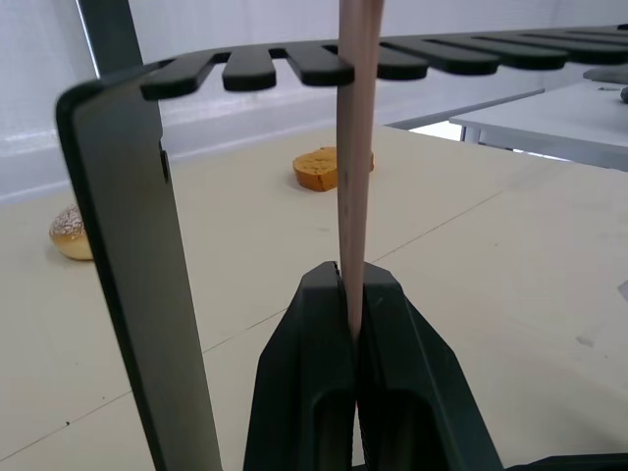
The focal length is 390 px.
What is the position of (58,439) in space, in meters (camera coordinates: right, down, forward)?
(-0.130, 0.105, 0.199)

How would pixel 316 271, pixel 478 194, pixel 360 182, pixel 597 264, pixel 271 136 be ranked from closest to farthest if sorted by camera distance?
pixel 360 182 → pixel 316 271 → pixel 597 264 → pixel 478 194 → pixel 271 136

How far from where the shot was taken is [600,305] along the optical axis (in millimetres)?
269

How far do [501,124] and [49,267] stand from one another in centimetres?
89.9

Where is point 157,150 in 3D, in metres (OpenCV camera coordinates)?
(-0.033, -0.019, 0.083)

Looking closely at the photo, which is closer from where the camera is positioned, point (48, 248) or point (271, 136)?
point (48, 248)

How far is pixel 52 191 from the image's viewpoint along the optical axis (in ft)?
2.049

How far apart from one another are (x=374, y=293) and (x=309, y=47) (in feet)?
0.154

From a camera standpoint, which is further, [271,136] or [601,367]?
[271,136]

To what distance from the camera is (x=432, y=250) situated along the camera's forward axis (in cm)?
34.8

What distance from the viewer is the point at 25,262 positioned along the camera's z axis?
1.188ft

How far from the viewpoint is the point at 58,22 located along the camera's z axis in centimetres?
56.1

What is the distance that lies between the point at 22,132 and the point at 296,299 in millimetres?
688

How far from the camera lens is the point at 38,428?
20.5cm

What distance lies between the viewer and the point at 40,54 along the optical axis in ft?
1.854

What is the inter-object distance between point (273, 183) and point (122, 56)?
0.334 metres

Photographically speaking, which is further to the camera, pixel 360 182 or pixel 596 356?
pixel 596 356

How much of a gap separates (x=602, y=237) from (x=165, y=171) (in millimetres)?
402

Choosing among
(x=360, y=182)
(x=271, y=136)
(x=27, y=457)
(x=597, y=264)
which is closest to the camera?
(x=360, y=182)

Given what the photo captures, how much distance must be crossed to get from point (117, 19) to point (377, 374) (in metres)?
0.691

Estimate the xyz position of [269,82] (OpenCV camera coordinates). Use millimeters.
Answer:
(-5, -20, 49)

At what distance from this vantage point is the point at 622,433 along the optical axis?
7.33 inches

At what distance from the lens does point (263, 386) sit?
61mm
